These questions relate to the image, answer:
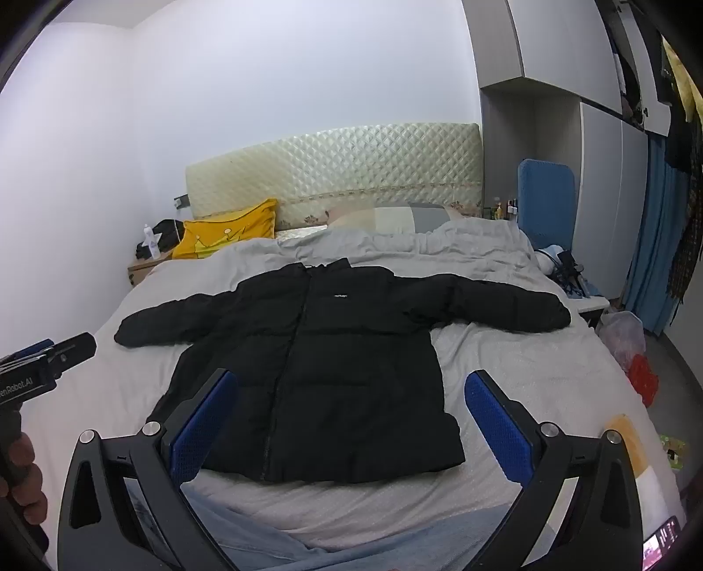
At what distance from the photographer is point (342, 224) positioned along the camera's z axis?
1185 mm

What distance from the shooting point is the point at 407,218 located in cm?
114.3

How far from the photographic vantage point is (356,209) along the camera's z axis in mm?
1268

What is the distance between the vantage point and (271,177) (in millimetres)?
1367

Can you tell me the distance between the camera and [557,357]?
45.8 cm

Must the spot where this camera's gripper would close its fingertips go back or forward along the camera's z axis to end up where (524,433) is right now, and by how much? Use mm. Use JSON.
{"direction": "back", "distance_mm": 65}

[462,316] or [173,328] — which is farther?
[173,328]

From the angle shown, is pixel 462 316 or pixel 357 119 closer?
pixel 462 316

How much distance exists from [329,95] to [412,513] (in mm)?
1686

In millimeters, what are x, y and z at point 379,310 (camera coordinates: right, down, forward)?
(73, 41, 650)

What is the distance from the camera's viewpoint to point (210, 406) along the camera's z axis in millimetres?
84

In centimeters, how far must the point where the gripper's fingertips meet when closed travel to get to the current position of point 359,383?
33.6

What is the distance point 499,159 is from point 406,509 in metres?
1.638

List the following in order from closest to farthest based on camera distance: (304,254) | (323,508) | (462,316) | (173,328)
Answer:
(323,508)
(462,316)
(173,328)
(304,254)

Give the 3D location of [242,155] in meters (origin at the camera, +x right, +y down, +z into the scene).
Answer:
(-0.608, -0.788, 1.308)

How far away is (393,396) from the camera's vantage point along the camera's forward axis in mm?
410

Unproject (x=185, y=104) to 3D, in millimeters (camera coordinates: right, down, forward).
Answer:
(-1071, -1233, 1185)

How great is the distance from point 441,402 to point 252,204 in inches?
56.99

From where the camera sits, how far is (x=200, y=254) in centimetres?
123.6

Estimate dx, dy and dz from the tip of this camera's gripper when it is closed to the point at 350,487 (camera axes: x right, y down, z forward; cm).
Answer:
(0.1, 24.3, 18.5)

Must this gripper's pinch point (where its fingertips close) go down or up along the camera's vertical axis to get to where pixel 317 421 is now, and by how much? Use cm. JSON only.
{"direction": "down", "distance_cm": 15.7}

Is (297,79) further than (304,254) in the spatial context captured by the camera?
Yes

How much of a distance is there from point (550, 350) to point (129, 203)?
2.305m

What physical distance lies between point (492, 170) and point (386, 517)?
5.325 feet

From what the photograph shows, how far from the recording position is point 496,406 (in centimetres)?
8.3

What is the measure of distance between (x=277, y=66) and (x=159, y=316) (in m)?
1.448

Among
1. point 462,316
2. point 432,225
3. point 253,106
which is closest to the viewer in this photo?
point 462,316
